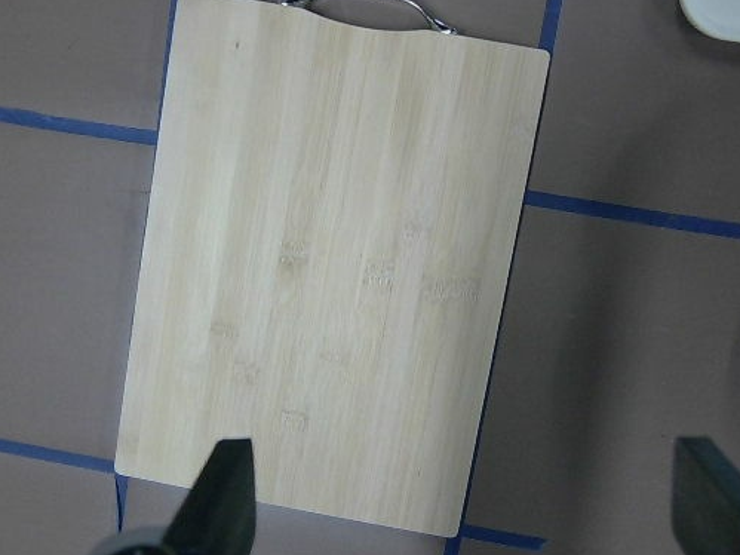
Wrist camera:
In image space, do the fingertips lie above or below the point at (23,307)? below
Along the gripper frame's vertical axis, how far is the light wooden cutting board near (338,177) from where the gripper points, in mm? 45 millimeters up
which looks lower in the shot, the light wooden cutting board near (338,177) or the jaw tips the jaw tips
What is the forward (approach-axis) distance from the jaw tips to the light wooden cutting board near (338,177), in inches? about 11.8 inches
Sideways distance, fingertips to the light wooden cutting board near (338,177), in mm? 58 millimeters to the left
